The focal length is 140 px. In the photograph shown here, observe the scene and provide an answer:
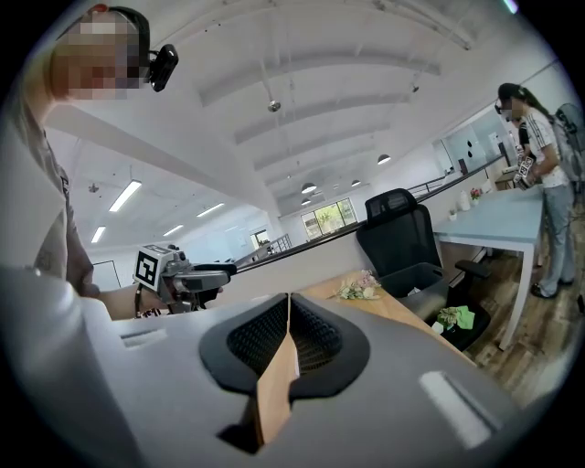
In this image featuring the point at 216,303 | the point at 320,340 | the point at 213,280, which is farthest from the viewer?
the point at 216,303

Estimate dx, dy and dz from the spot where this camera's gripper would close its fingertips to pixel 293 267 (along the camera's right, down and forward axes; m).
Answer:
(0.021, 0.205, 0.801)

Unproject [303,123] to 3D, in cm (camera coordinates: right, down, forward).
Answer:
(33.9, -295.2, 331.7)

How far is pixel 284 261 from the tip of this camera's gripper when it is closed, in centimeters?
82.3

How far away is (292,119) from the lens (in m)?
3.062

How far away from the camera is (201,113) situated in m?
1.815

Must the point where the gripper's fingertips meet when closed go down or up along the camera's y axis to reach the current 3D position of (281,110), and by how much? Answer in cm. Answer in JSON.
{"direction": "up", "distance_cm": 284.7}

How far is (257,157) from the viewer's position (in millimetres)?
4157

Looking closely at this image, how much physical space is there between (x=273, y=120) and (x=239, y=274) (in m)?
3.628

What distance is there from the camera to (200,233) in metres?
5.825

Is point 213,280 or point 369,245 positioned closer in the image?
point 213,280

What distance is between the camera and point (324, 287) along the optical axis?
80.1 cm

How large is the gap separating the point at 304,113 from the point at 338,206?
4.855m

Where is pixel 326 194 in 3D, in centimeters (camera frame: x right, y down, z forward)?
(180.4, -180.1, 689.5)

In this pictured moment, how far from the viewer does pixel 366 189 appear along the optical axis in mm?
6886

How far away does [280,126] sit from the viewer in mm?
3152

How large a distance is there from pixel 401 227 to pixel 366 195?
716.2 centimetres

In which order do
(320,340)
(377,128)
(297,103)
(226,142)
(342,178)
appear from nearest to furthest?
(320,340)
(297,103)
(226,142)
(377,128)
(342,178)

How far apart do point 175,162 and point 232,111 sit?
208.1cm

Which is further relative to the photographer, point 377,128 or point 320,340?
point 377,128

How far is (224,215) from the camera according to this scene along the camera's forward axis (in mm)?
5918

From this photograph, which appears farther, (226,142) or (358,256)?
(226,142)

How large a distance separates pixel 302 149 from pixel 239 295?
16.098 feet

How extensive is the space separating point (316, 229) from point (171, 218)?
6.972m

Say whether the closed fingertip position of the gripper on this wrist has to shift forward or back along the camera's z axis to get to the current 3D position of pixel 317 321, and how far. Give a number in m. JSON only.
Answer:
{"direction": "back", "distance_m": 0.033}

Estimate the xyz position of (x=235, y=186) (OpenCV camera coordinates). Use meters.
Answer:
(-1.117, -0.853, 2.557)

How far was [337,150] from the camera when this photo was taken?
5134 mm
